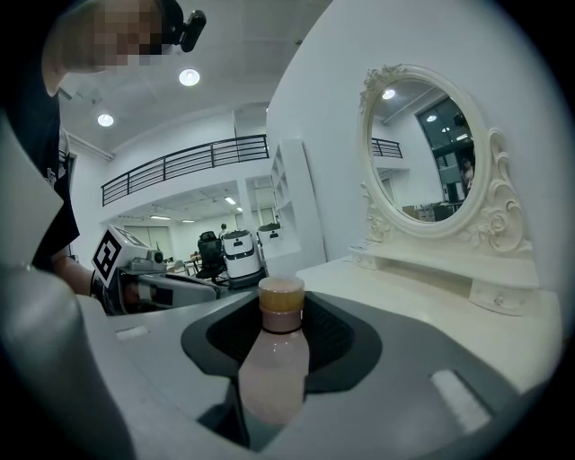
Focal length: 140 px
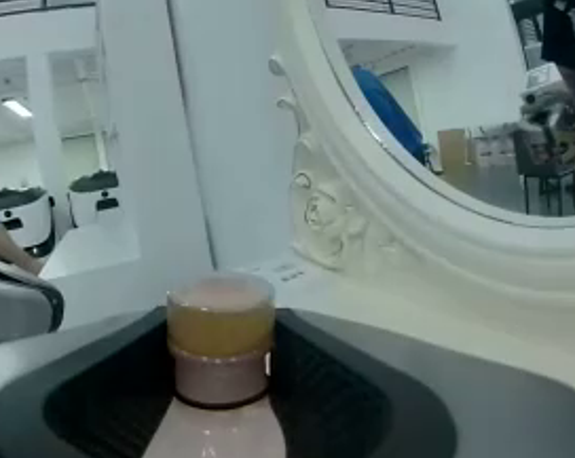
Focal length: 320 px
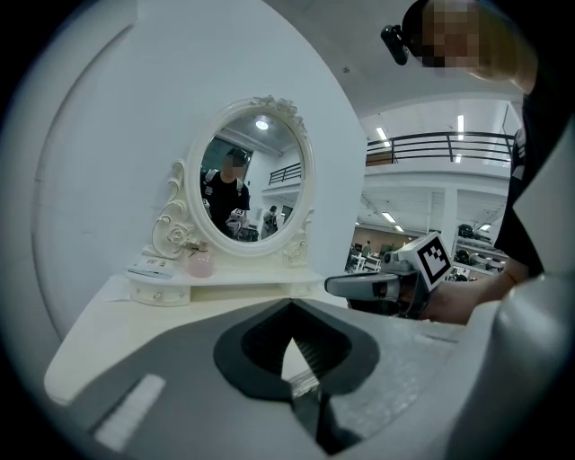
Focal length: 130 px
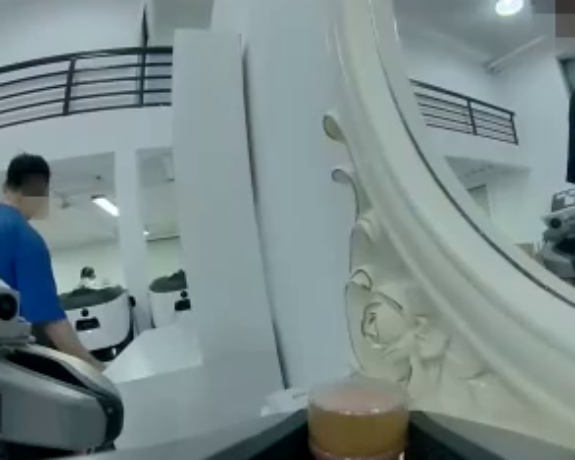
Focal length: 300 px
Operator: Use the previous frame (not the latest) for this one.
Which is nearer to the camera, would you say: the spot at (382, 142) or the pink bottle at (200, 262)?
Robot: pink bottle at (200, 262)
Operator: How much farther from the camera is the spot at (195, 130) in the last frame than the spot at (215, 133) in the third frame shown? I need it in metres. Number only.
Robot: 0.600
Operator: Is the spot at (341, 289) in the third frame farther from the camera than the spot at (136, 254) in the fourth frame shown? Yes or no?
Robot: No.
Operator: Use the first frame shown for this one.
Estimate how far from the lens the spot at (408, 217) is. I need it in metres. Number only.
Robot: 0.450
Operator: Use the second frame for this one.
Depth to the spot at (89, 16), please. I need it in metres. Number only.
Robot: 2.264
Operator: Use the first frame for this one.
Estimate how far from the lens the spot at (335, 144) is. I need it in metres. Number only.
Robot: 0.808
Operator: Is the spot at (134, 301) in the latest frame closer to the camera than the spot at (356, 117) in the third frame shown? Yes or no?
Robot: No.
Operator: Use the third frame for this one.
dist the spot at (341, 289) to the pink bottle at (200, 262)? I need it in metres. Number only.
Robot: 0.379
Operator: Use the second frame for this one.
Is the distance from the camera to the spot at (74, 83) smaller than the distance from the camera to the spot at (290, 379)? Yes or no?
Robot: No.
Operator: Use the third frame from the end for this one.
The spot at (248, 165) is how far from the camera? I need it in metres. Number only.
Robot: 0.703
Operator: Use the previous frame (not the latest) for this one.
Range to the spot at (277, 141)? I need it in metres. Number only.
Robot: 0.552
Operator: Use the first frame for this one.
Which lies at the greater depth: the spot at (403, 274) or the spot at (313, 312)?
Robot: spot at (403, 274)
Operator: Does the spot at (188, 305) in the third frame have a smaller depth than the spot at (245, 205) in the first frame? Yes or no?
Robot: Yes.
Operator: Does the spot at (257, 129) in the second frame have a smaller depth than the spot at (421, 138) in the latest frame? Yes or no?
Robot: No.
